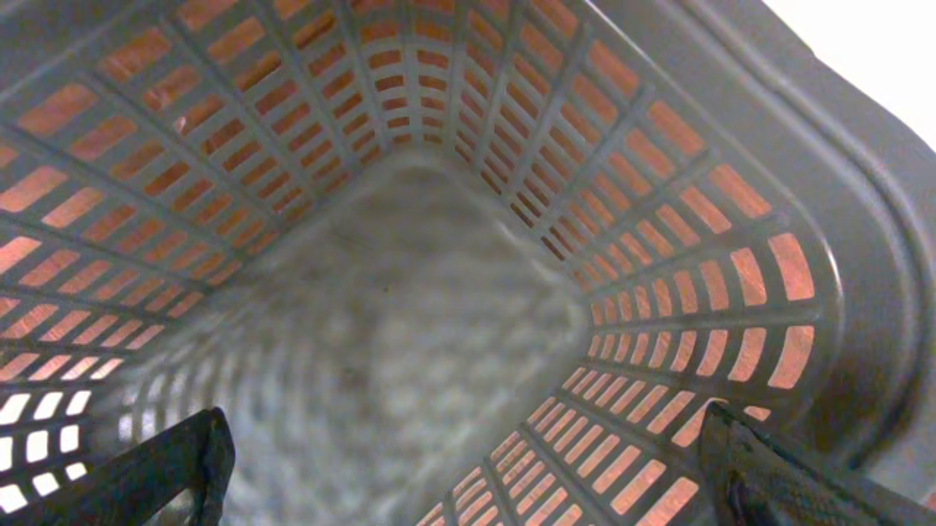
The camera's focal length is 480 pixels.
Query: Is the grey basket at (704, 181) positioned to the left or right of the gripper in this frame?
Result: right
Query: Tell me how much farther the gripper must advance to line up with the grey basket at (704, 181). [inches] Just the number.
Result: 4.6
